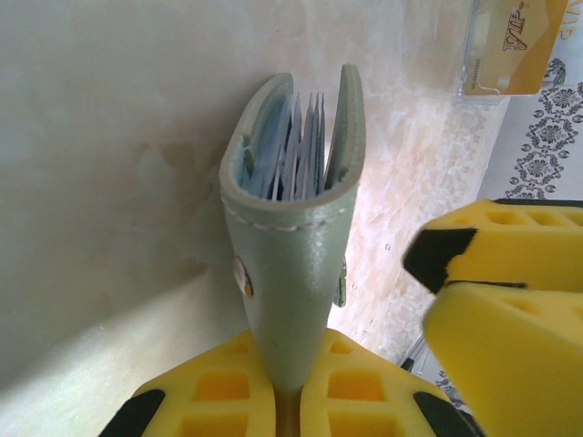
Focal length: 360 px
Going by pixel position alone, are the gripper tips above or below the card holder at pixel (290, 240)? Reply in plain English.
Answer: In the camera image, the gripper tips are below the card holder at pixel (290, 240).
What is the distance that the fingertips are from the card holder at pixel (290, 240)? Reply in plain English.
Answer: Roughly 5.2 cm.
